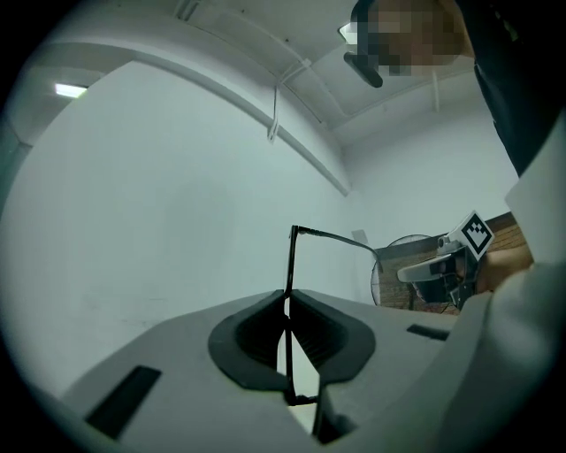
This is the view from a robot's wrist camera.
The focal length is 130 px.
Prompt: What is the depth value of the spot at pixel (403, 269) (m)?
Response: 1.24

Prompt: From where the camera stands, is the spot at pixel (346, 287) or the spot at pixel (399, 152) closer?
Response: spot at pixel (346, 287)

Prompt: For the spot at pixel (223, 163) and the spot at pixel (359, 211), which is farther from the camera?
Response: spot at pixel (359, 211)

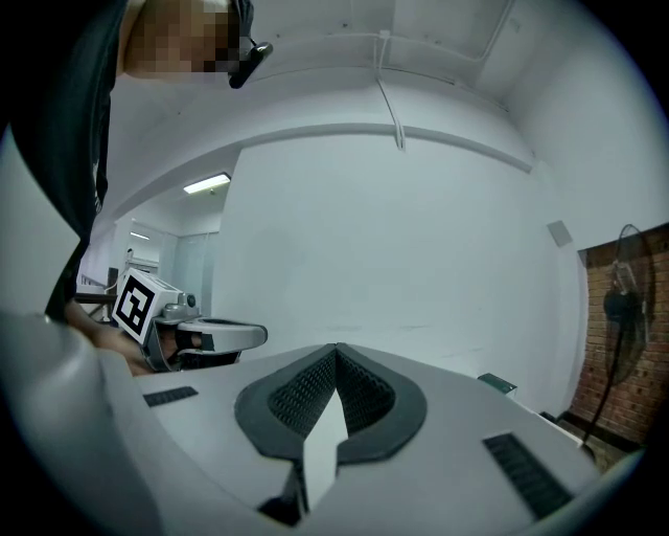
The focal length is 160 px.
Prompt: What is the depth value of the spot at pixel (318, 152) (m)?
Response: 0.80

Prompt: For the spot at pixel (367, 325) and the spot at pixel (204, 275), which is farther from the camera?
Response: spot at pixel (204, 275)

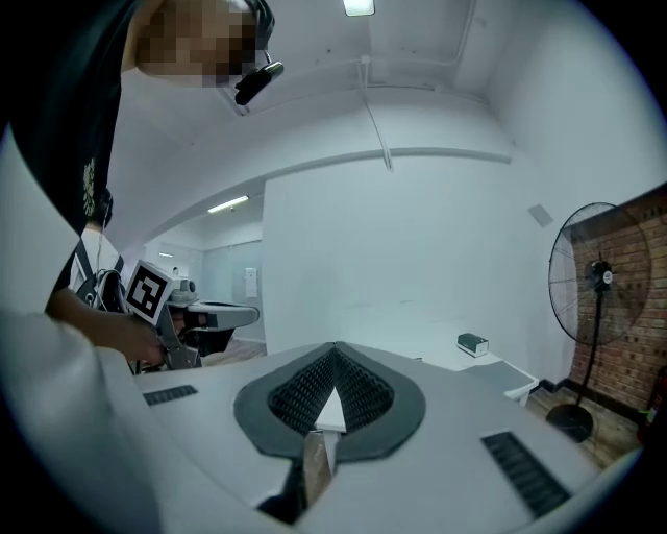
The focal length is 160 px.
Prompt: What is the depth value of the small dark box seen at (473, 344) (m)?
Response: 0.59

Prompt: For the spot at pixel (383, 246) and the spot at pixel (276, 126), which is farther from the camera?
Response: spot at pixel (276, 126)

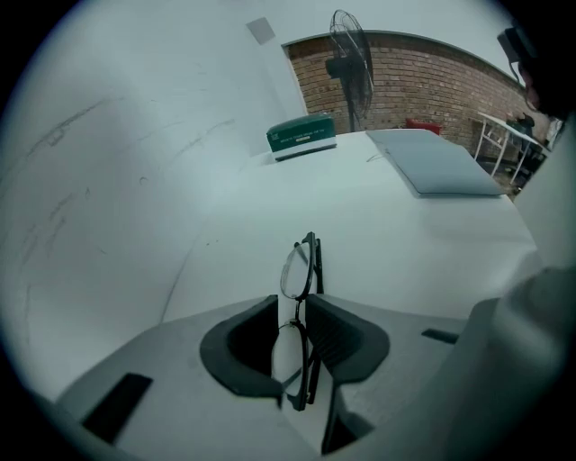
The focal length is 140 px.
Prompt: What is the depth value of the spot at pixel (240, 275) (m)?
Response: 0.16

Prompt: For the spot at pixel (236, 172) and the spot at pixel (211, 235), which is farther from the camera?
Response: spot at pixel (236, 172)

